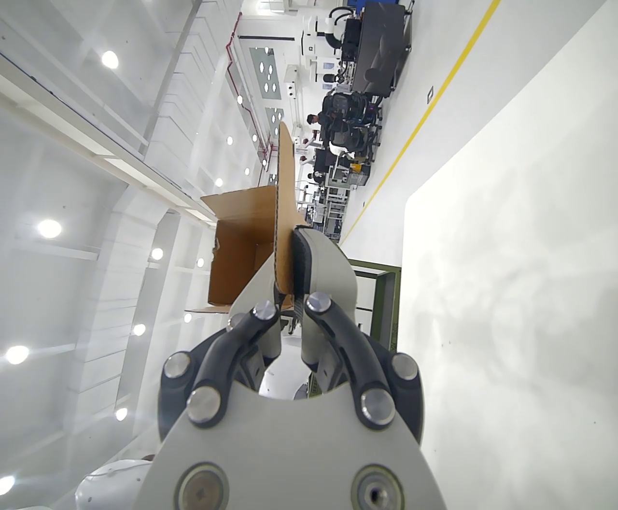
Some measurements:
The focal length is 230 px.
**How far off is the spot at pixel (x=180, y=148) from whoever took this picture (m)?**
4.56

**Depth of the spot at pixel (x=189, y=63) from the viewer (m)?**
4.37

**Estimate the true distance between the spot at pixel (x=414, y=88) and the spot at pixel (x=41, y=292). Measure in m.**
5.55

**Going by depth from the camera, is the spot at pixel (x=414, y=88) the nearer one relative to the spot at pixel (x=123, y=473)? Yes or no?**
No

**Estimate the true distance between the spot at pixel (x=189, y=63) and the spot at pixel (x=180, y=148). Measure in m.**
1.68

